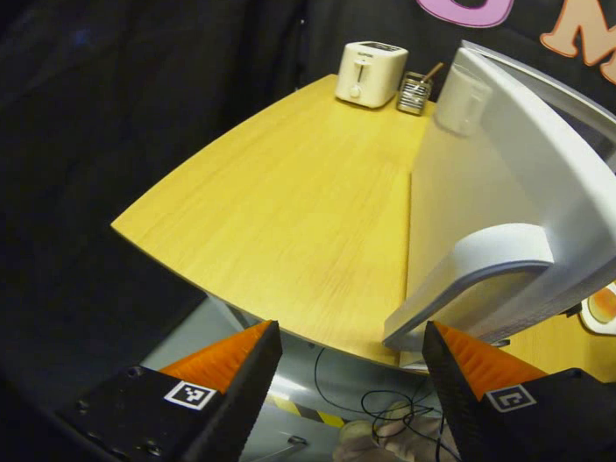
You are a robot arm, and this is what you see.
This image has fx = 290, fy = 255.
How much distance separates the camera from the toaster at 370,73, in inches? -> Estimated at 19.7 in.
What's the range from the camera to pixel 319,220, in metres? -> That's 0.348 m.
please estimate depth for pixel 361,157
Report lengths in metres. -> It's 0.446 m away.
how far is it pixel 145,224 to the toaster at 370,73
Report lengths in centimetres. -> About 53.3 cm.
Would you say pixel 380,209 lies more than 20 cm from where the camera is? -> Yes
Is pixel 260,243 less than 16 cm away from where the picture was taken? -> No
